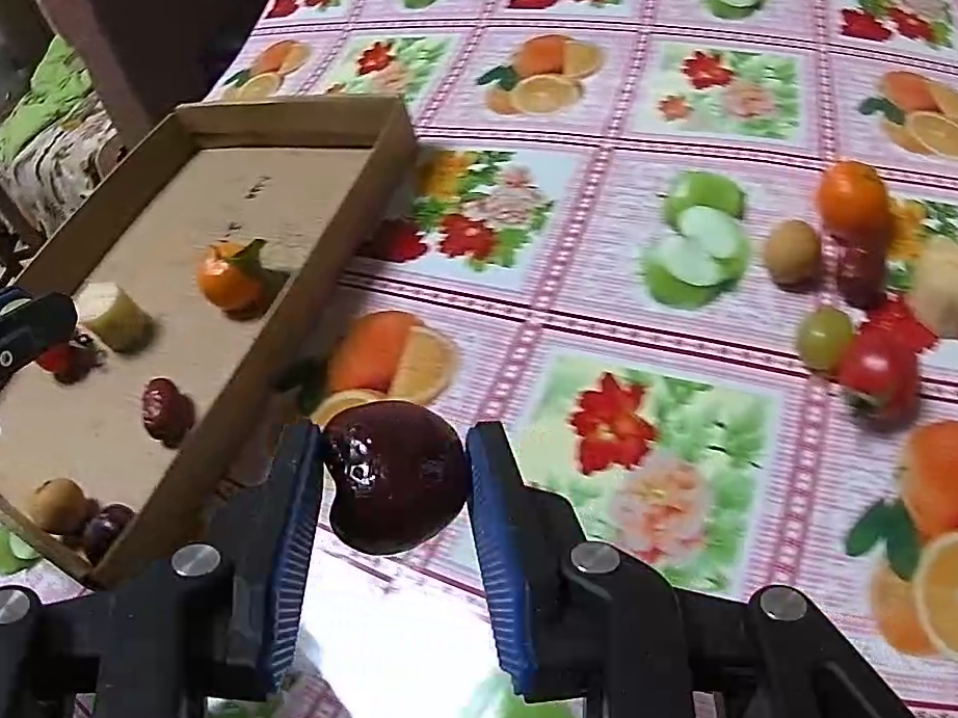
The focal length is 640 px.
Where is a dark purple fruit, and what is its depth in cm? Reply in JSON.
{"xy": [398, 461], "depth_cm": 11.1}
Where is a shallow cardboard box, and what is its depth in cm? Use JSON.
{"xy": [299, 176], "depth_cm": 40.2}
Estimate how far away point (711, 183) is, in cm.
28.8
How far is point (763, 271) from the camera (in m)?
0.24
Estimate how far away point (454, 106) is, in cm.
40.6
